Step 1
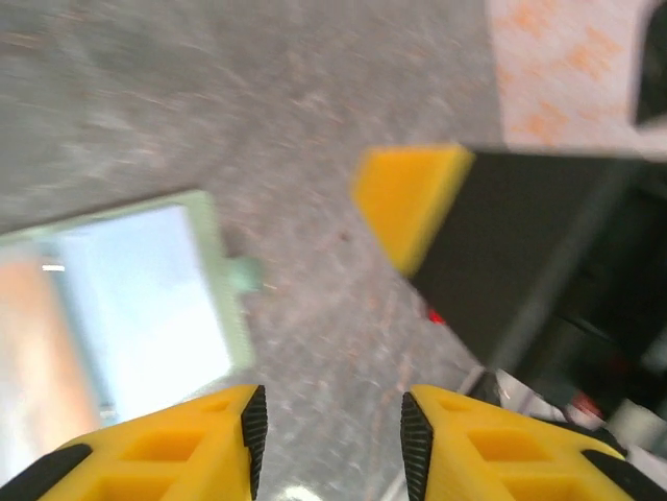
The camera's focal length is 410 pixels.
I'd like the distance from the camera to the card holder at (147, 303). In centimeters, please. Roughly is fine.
20 centimeters

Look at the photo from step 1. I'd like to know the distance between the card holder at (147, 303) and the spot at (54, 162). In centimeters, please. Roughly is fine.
7 centimeters

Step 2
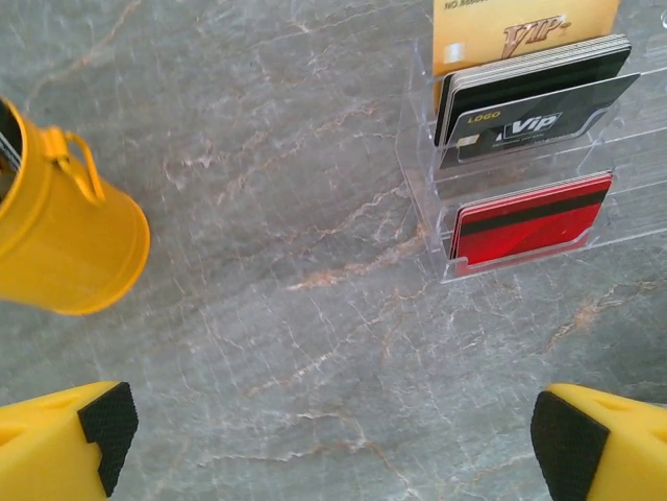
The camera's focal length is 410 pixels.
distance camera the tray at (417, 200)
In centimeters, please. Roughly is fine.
28 centimeters

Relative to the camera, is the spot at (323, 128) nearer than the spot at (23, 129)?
nope

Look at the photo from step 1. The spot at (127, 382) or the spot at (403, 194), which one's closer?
the spot at (403, 194)

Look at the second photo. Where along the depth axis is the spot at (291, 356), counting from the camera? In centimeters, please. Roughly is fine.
26 centimeters

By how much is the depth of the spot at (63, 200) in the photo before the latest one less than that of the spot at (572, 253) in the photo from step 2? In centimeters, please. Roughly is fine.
8 centimeters

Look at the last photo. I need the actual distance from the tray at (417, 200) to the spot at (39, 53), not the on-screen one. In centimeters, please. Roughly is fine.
34 centimeters

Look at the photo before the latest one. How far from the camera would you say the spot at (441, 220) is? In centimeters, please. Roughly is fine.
10 centimeters

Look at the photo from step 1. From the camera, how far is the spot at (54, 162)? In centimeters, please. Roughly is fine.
17 centimeters

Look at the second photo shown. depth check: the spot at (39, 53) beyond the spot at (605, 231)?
yep

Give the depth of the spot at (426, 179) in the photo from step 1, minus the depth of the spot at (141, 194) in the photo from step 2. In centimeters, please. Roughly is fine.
-19 centimeters

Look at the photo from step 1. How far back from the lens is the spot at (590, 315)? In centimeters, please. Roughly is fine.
10 centimeters

